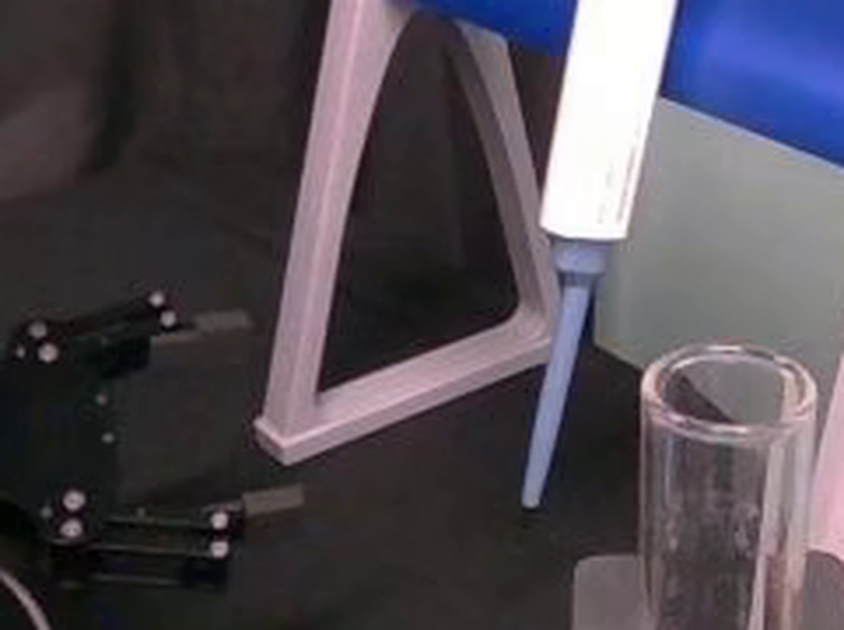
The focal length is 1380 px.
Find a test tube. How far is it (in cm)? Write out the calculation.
Location: (726, 449)
Edge pixels: (646, 614), (796, 614)
Apparent size = 796 − 646 = 150 px
True size ≈ 1.6 cm
Depth = focal length × true size / apparent size = 1380 × 1.6 / 150 = 14.7 cm
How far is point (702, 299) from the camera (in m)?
1.072
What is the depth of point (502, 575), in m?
0.548
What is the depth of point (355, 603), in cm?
52.7
